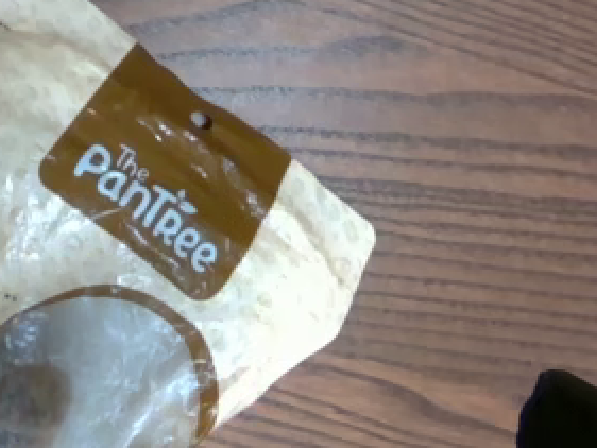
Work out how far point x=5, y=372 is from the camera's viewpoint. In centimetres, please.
The depth is 19.7 centimetres.
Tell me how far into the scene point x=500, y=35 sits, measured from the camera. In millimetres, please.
Somewhere near 275 millimetres.
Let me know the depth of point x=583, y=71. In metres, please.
About 0.289 metres from the camera.
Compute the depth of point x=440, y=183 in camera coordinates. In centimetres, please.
Looks like 27.4 centimetres.
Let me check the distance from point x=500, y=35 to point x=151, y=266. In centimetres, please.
Best guess: 16.0 centimetres.
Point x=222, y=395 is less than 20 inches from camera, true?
yes
